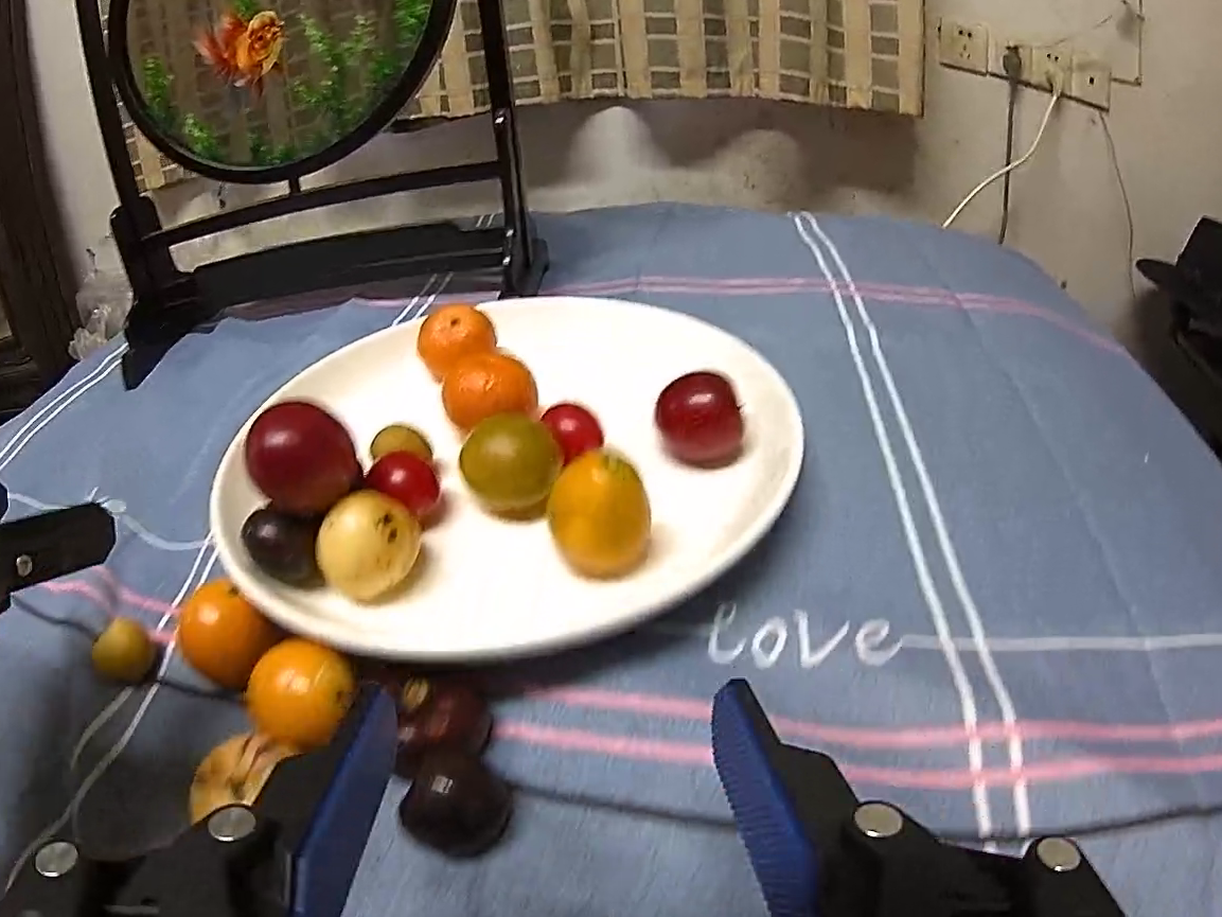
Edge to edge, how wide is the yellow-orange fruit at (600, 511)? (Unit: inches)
1.4 inches
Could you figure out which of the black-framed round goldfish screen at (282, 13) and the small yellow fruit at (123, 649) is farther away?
the black-framed round goldfish screen
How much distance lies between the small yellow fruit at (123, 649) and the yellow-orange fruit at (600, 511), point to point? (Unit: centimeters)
19.5 centimeters
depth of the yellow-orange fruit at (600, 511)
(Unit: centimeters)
21.7 centimeters
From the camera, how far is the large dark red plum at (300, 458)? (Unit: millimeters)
207 millimeters
